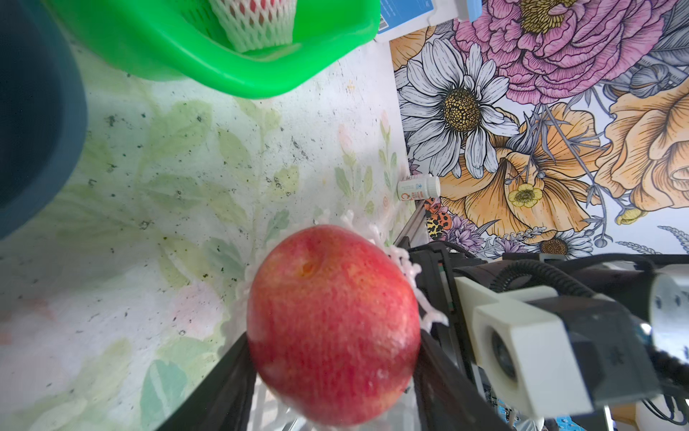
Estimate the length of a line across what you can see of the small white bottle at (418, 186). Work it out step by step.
Physical size ~ 8.6 cm
Edge pixels: (397, 188), (440, 186)
Size in pixels = sqrt((440 - 397)**2 + (188 - 186)**2) = 43 px
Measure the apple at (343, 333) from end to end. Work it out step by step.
Physical size ~ 6.0 cm
Edge pixels: (256, 273), (410, 379)
Size in pixels = sqrt((410 - 256)**2 + (379 - 273)**2) = 187 px
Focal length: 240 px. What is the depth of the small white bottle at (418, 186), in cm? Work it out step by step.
Distance from the camera = focal length * physical size / size in pixels = 240 * 8.6 / 43 = 48.0 cm
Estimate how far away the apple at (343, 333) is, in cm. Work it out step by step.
Distance from the camera = focal length * physical size / size in pixels = 240 * 6.0 / 187 = 7.7 cm
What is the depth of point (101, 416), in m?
0.12
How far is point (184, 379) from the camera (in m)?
0.16
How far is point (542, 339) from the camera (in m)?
0.09
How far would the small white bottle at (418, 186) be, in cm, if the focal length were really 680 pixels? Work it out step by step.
Distance from the camera = focal length * physical size / size in pixels = 680 * 8.6 / 43 = 136.0 cm
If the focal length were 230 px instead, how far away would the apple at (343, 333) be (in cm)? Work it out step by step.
Distance from the camera = focal length * physical size / size in pixels = 230 * 6.0 / 187 = 7.4 cm
